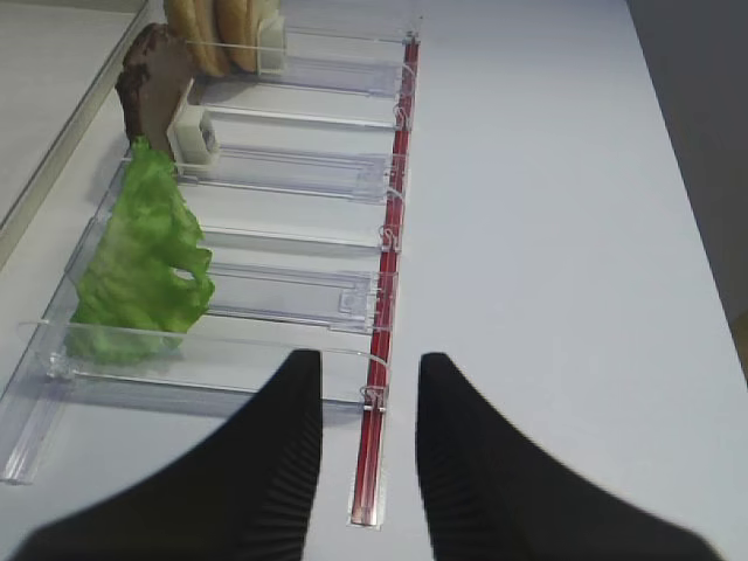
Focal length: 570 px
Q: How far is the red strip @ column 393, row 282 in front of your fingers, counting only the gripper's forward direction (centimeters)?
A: 21.2 cm
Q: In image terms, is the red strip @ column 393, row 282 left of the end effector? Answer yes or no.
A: no
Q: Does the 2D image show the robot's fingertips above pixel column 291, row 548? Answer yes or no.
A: yes
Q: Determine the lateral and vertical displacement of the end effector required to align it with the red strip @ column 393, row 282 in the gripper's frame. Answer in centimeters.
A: right: 1.1 cm, down: 7.0 cm
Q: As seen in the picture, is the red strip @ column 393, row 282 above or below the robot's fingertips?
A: above
